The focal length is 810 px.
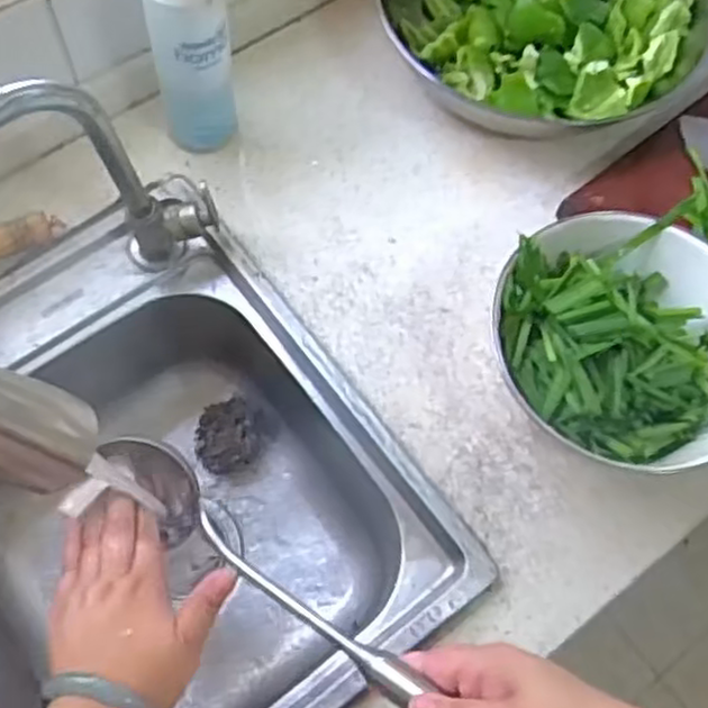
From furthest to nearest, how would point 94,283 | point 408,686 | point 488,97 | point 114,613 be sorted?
point 488,97, point 94,283, point 114,613, point 408,686

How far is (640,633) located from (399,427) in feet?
3.24

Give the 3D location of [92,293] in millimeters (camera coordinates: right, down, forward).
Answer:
(-223, -51, 673)

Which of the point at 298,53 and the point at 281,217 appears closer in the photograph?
the point at 281,217

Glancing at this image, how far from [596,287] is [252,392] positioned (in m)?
0.35

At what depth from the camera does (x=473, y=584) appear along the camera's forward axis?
586 mm

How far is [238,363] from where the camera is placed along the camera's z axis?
31.50 inches

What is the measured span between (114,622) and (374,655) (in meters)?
0.17

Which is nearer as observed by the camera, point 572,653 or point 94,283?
point 94,283

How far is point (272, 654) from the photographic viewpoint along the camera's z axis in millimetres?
725

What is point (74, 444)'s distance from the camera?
389 mm

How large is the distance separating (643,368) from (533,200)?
0.20 metres

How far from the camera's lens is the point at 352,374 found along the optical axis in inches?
25.81

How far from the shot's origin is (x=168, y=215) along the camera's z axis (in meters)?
0.64

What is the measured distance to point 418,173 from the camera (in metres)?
0.74

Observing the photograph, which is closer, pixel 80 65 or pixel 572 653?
pixel 80 65

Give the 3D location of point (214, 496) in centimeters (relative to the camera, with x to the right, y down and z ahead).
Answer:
(-13.5, 13.6, 77.7)

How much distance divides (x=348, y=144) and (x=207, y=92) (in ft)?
0.50

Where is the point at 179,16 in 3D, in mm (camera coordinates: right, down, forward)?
(-129, -251, 578)

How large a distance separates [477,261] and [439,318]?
0.232 feet

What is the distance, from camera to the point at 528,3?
750mm

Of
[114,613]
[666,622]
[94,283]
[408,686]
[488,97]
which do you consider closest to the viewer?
[408,686]

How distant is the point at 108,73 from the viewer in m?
0.70
